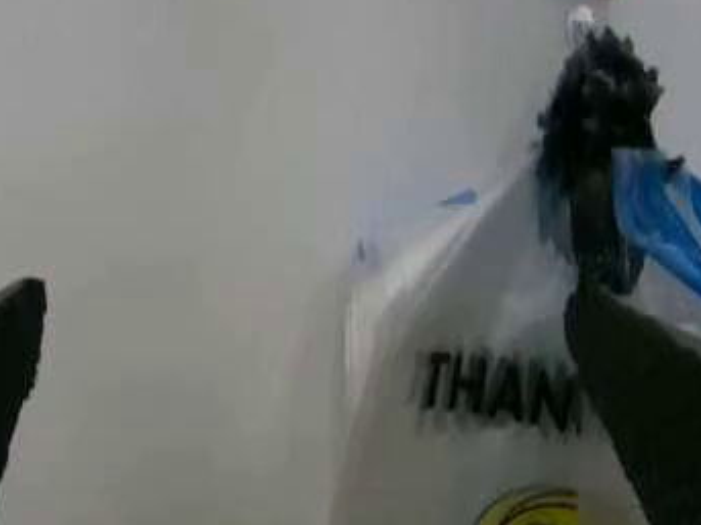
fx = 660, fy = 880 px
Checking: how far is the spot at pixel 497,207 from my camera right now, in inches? The spot at pixel 497,207 sits about 17.7 inches away.
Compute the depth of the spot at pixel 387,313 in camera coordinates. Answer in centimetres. I'd estimate 40.6 centimetres.
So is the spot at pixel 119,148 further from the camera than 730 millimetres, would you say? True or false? False
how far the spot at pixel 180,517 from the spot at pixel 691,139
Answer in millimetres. 419 millimetres or so.
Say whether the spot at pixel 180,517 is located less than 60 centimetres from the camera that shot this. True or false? True
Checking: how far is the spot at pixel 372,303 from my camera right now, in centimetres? 41.2 centimetres, roughly.
